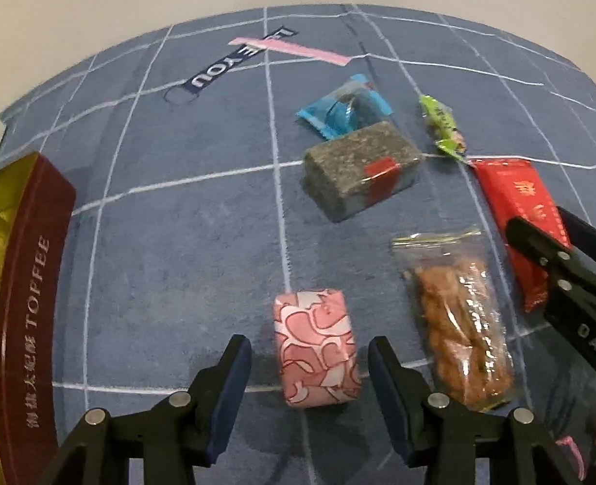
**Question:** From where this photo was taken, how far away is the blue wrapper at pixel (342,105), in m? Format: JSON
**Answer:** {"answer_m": 0.174}

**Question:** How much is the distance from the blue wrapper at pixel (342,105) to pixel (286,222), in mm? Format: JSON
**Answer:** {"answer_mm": 83}

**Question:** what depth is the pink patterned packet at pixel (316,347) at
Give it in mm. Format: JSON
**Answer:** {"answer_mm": 111}

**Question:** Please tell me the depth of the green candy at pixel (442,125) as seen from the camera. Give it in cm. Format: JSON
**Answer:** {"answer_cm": 17.6}

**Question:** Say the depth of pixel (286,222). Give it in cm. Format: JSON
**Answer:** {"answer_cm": 16.3}

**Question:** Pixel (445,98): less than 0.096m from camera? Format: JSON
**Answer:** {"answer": false}

